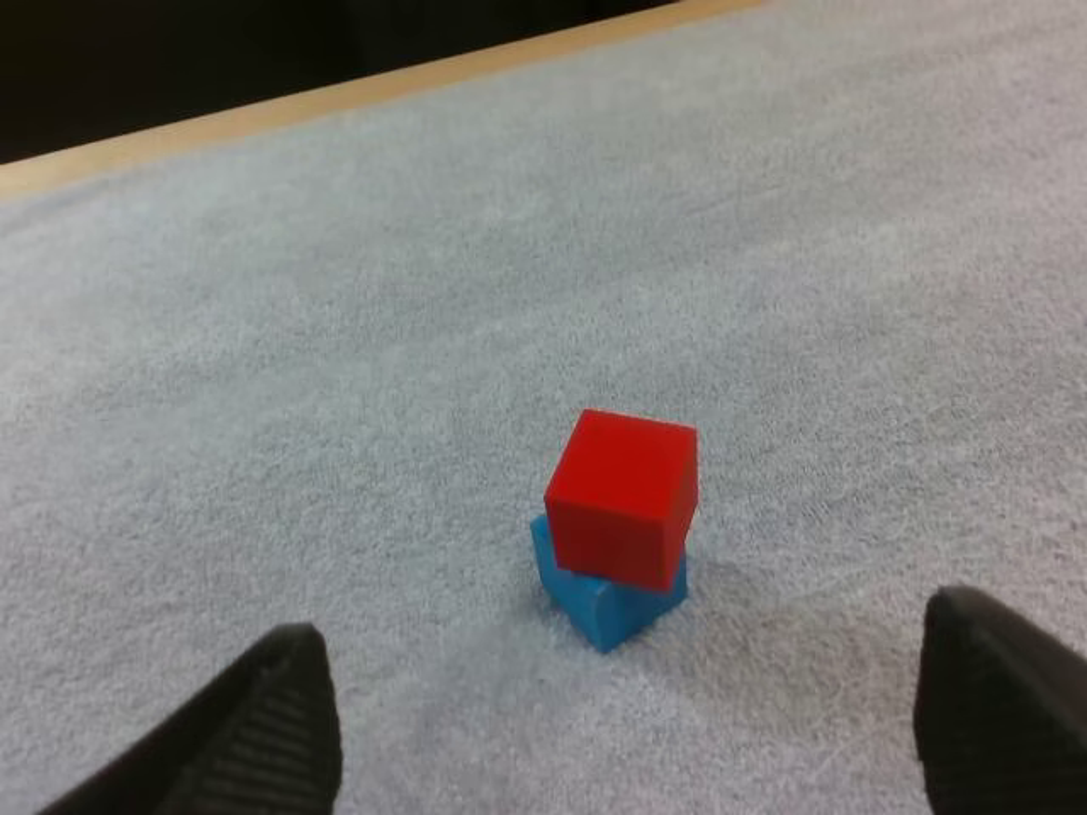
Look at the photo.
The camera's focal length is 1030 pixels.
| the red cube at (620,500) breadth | 3.4 cm |
